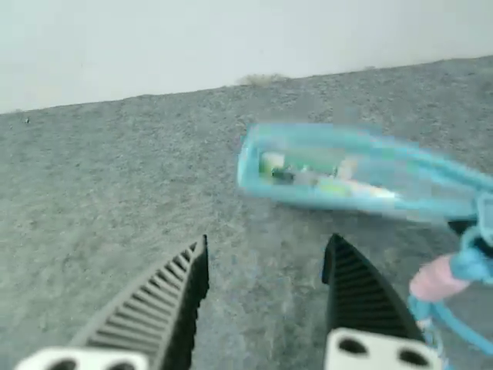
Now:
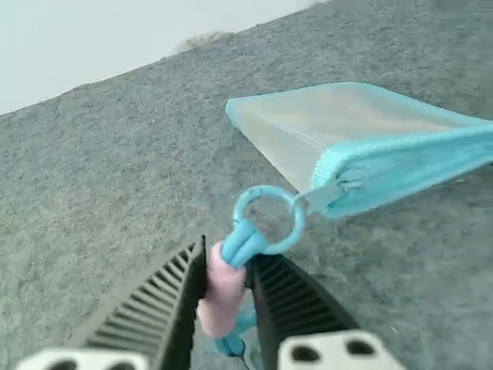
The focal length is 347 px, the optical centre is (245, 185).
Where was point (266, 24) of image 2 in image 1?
[322, 76]
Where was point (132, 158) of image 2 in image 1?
[182, 171]
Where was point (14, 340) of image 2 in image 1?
[53, 308]
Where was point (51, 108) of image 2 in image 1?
[115, 108]
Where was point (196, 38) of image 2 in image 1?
[256, 76]
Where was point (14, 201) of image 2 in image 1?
[70, 185]
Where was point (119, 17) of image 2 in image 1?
[196, 45]
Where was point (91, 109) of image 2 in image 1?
[151, 118]
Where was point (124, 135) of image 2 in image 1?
[178, 148]
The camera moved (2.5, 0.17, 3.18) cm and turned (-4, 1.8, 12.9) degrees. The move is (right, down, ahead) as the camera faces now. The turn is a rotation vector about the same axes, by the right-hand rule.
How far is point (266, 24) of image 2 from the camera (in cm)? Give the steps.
Same point in image 1: (322, 76)
Lens distortion: small
Corrected for the turn = (322, 76) rotated by (4, -1.8, -12.9) degrees = (283, 36)
Disparity in x = 283 - 266 = 17 px
Pixels from centre = 283 - 245 = 38 px
Depth = (focal length · move right - pixels from centre · move ahead) / disparity = (347 · 2.5 - 38 · 3.18) / 17 = (867.5 - 120.84) / 17 = 746.66 / 17 = 43.9 cm
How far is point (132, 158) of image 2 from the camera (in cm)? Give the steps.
Same point in image 1: (182, 171)
Lens distortion: small
Corrected for the turn = (182, 171) rotated by (4, -1.8, -12.9) degrees = (166, 163)
Disparity in x = 166 - 132 = 34 px
Pixels from centre = 166 - 245 = -79 px
Depth = (focal length · move right - pixels from centre · move ahead) / disparity = (347 · 2.5 - (-79) · 3.18) / 34 = (867.5 - (-251.22)) / 34 = 1118.72 / 34 = 32.9 cm
